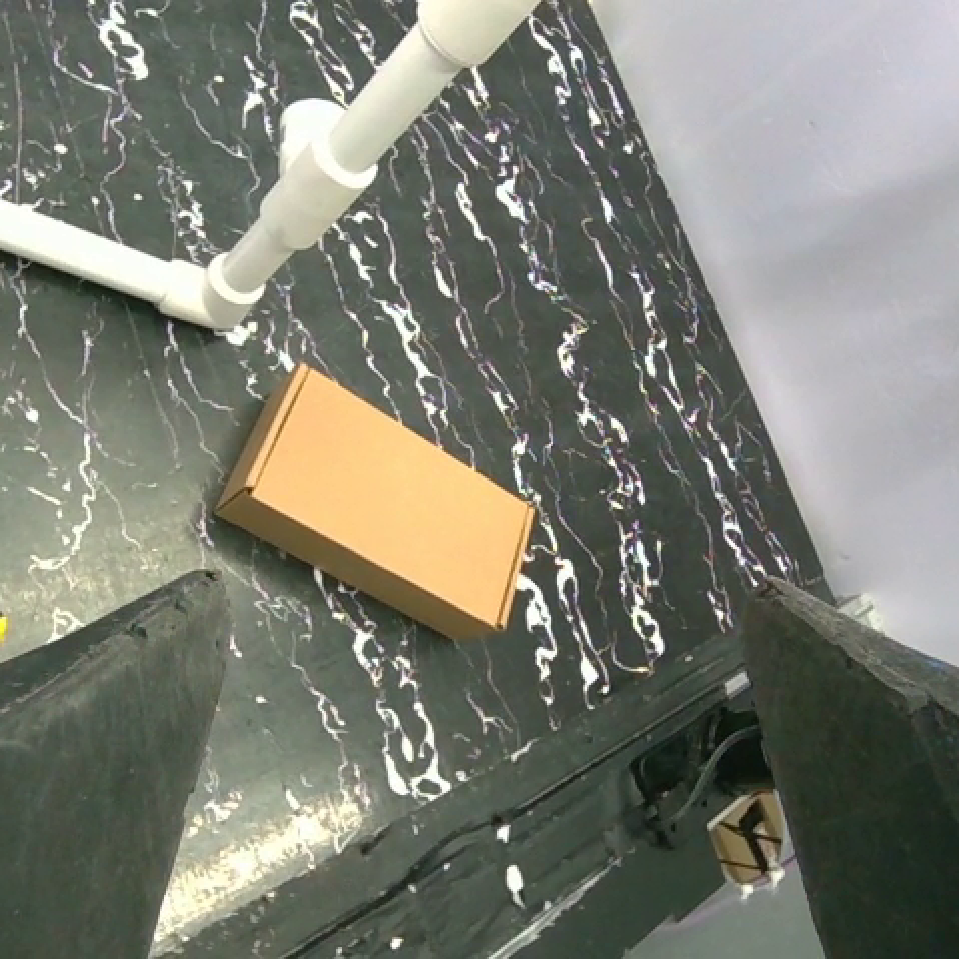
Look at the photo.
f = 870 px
(1) The box at pixel (351, 493) — how wide is it in reality? Tell me briefly.
Solution: The box at pixel (351, 493) is roughly 10cm across.
(2) The length of the box at pixel (351, 493) is what? Tell me briefly.
Solution: The estimated length of the box at pixel (351, 493) is 18cm.
(3) Order the white pipe post at pixel (339, 139) and the box at pixel (351, 493) by distance to the camera: which is closest? Answer in a sentence.
Solution: Weighing the white pipe post at pixel (339, 139) against the box at pixel (351, 493) for camera distance, the nearer is the white pipe post.
